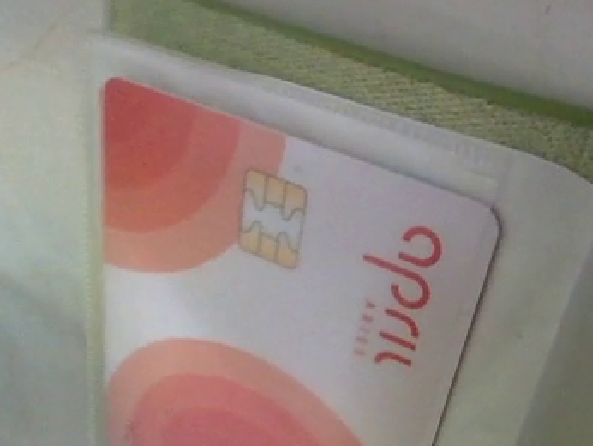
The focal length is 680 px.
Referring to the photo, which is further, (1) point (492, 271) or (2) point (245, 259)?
(2) point (245, 259)

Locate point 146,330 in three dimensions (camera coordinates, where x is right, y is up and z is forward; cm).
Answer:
(-2.6, -1.9, 12.0)

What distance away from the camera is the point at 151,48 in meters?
0.105

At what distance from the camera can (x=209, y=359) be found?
0.111 m

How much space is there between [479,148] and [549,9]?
16 millimetres

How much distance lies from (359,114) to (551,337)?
35 mm

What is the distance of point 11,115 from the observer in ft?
0.450

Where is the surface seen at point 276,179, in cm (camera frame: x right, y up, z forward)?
(-0.2, 0.6, 9.3)

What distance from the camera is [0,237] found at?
0.504ft

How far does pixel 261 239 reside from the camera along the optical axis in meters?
0.096

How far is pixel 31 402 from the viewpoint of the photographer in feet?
0.554

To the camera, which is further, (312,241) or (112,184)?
(112,184)

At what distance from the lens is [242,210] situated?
3.86 inches

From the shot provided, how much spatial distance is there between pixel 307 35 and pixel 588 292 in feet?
0.153

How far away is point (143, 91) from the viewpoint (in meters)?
0.107

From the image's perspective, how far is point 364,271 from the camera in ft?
0.285

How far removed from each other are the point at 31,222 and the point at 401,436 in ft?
0.300

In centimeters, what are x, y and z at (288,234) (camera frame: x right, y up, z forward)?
(-0.1, -0.2, 9.3)

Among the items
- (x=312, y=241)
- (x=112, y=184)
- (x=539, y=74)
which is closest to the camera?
(x=539, y=74)

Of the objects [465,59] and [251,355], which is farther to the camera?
[251,355]

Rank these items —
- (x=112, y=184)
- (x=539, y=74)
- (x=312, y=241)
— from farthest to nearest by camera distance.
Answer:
(x=112, y=184)
(x=312, y=241)
(x=539, y=74)

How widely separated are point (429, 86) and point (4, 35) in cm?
8.8
